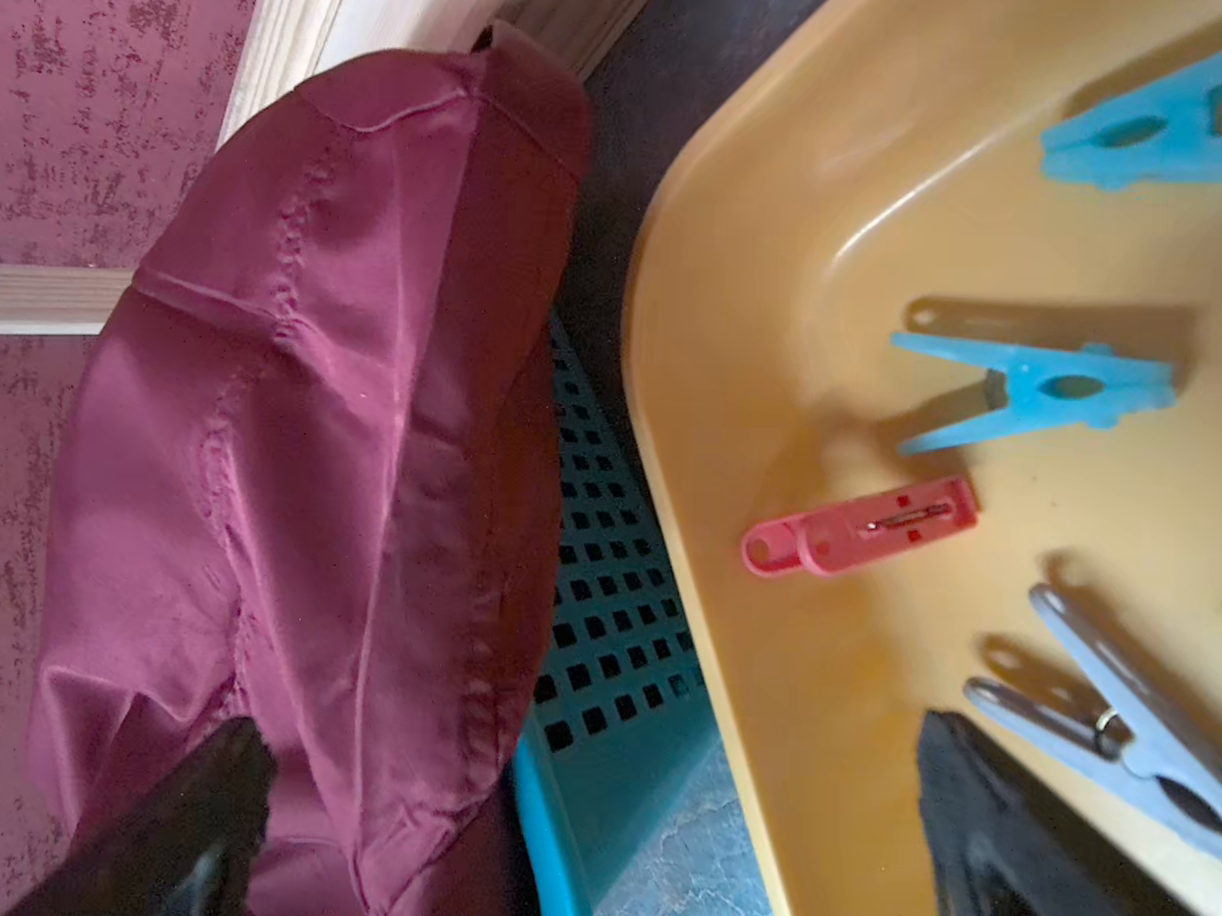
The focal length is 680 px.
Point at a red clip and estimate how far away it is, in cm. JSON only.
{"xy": [827, 540], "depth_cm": 14.4}
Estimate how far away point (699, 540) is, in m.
0.161
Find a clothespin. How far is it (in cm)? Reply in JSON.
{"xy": [1148, 134], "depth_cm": 13.6}
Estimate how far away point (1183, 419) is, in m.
0.137
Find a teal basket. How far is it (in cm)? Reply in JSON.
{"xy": [620, 732], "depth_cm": 17.8}
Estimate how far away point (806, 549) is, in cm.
13.9
